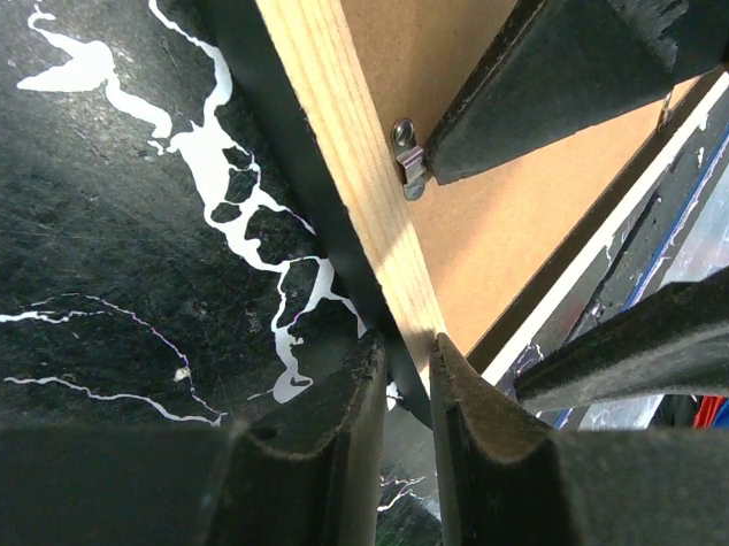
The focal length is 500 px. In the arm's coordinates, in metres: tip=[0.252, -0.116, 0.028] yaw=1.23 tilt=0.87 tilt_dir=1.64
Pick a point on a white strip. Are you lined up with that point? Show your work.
White strip: at (508, 356)
Going straight down, the gripper lands at: (404, 339)
Error right in the picture ≈ 0.057 m
Error up in the picture ≈ -0.041 m
Picture right, in the arm's axes = (cos(yaw), sin(yaw)) = (cos(1.23), sin(1.23)) = (0.334, 0.942)
Picture up, in the arm's axes = (-sin(yaw), cos(yaw)) = (-0.942, 0.334)
Move = error right × picture right + error up × picture up = 0.057 × (0.334, 0.942) + (-0.041) × (-0.942, 0.334) = (0.058, 0.040) m
Goal = tip + move = (0.252, -0.116) + (0.058, 0.040) = (0.310, -0.076) m
Length of the move = √(0.058² + 0.040²) = 0.070 m
Lined up (within 0.02 m)? 0.070 ≥ 0.02, so no
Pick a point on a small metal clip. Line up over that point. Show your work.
Small metal clip: at (409, 154)
Going straight down, the gripper lands at: (404, 339)
Error right in the picture ≈ 0.006 m
Error up in the picture ≈ 0.054 m
Picture right, in the arm's axes = (cos(yaw), sin(yaw)) = (cos(1.23), sin(1.23)) = (0.334, 0.942)
Picture up, in the arm's axes = (-sin(yaw), cos(yaw)) = (-0.942, 0.334)
Move = error right × picture right + error up × picture up = 0.006 × (0.334, 0.942) + 0.054 × (-0.942, 0.334) = (-0.049, 0.024) m
Goal = tip + move = (0.252, -0.116) + (-0.049, 0.024) = (0.203, -0.092) m
Length of the move = √((-0.049)² + 0.024²) = 0.055 m
Lined up already (within 0.02 m)? 0.055 ≥ 0.02, so no
